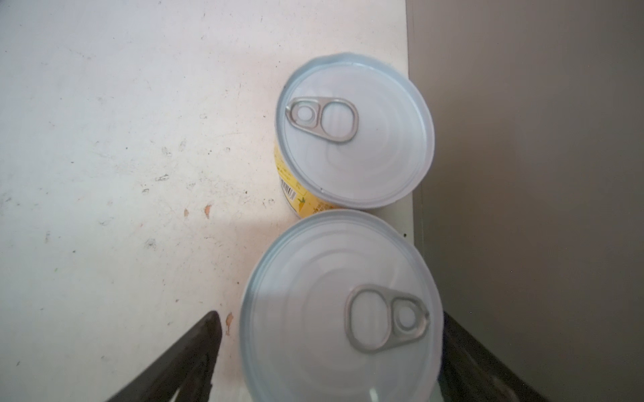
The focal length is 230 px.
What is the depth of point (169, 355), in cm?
7.1
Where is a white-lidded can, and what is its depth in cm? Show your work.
Position in the image: (314, 278)
Endpoints: (241, 305), (441, 305)
Size in the image = 441 - 241 = 200 px
Physical size: about 6.7 cm
Distance from the camera = focal length * physical size / size in the image = 230 * 6.7 / 200 = 7.7 cm
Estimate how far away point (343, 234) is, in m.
0.081
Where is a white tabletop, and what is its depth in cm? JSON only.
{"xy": [104, 139], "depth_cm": 14.4}
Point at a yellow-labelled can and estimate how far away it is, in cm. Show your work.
Position in the image: (356, 139)
Endpoints: (276, 140), (432, 122)
Size in the image = sqrt((432 - 276)^2 + (140 - 122)^2) = 157 px
Physical size: about 7.4 cm
Distance from the camera = focal length * physical size / size in the image = 230 * 7.4 / 157 = 10.8 cm
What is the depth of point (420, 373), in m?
0.071
